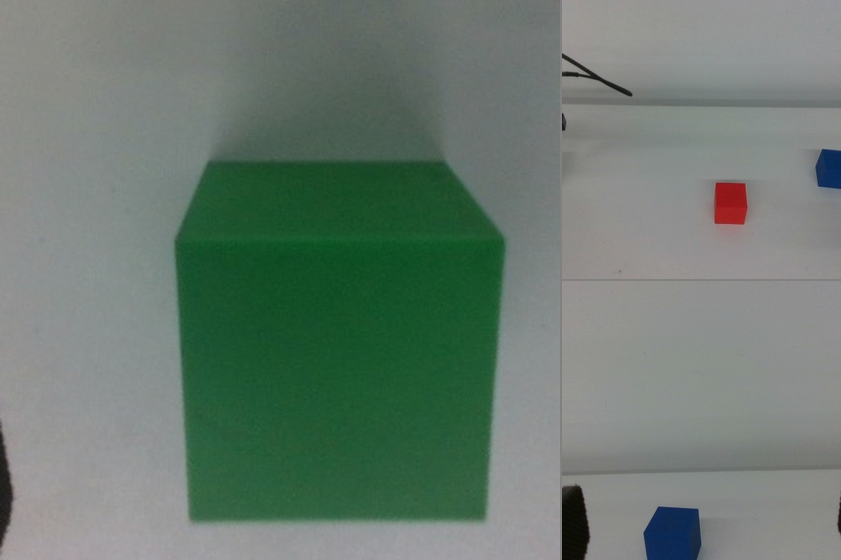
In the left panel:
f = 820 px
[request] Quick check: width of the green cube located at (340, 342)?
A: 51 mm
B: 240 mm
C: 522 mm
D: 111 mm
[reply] A
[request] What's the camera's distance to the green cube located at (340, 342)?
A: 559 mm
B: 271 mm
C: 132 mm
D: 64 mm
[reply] C
